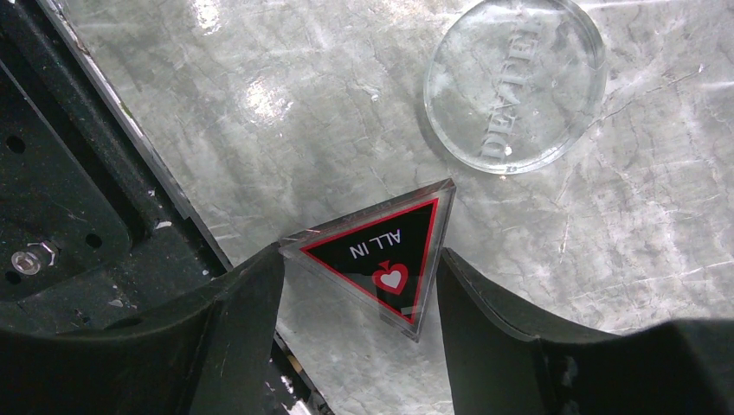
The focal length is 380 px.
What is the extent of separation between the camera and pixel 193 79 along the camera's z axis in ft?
0.423

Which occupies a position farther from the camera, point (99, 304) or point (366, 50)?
point (99, 304)

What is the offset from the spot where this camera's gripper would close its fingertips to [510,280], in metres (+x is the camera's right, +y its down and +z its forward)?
(0.063, 0.013, 0.007)

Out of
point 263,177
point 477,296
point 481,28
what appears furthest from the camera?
point 263,177

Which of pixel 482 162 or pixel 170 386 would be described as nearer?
pixel 170 386

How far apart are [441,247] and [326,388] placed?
94 millimetres

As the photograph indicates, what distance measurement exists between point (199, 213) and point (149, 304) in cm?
5.1

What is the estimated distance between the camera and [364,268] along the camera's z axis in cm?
14.3

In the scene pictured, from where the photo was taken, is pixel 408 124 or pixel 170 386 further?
pixel 408 124

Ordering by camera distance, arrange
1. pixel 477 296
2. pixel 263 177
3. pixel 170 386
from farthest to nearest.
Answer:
pixel 263 177, pixel 477 296, pixel 170 386

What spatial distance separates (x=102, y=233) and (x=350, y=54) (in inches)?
4.47

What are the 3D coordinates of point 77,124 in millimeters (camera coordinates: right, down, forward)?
(-106, -29, 133)

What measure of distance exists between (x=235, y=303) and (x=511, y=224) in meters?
0.105

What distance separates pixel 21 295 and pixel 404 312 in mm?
157

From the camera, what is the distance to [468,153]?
0.442 feet

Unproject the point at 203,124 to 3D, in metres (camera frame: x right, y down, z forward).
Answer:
(-0.061, -0.029, 0.135)

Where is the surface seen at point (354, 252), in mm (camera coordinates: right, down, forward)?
(-7, 17, 142)

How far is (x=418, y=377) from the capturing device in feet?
0.581

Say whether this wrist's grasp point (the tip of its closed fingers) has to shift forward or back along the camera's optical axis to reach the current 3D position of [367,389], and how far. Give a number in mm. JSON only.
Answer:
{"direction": "forward", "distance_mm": 31}

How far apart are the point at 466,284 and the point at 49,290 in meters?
0.171

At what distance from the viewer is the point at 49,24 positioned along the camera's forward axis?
12.3cm

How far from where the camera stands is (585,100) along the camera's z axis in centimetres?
12.7

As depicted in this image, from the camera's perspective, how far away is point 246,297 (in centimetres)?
10.3

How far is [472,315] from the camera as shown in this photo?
3.56 inches

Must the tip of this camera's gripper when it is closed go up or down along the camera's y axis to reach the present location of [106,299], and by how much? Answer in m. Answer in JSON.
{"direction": "down", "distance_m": 0.022}

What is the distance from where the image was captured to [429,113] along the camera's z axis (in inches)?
5.12

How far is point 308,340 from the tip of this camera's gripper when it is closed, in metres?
0.053
